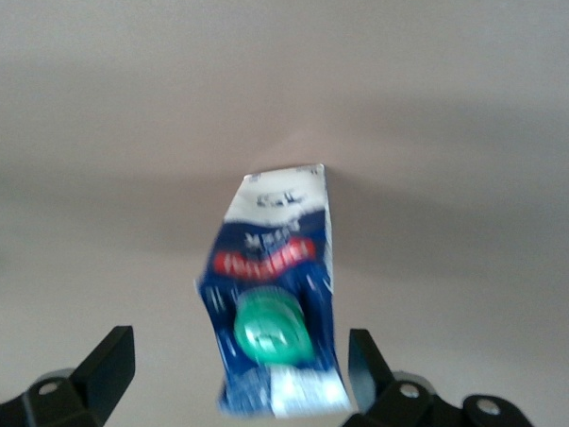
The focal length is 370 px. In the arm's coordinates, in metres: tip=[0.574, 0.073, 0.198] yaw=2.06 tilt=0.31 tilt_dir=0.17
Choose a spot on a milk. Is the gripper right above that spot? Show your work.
Milk: at (276, 260)
Spot straight below the gripper: (250, 314)
Offset right in the image ≈ 0.010 m
Offset up in the image ≈ 0.007 m
Image right, in the arm's axes = (cos(yaw), sin(yaw)) = (cos(2.06), sin(2.06)) = (-0.470, 0.883)
Image up, in the arm's axes = (-sin(yaw), cos(yaw)) = (-0.883, -0.470)
Move = offset right × image right + offset up × image up = 0.010 × (-0.470, 0.883) + 0.007 × (-0.883, -0.470) = (-0.011, 0.006) m
New position = tip + move = (0.574, 0.073) + (-0.011, 0.006) = (0.563, 0.079) m
Length of the move = √((-0.011)² + 0.006²) = 0.013 m
Lined up (within 0.02 m)? 0.013 < 0.02, so yes
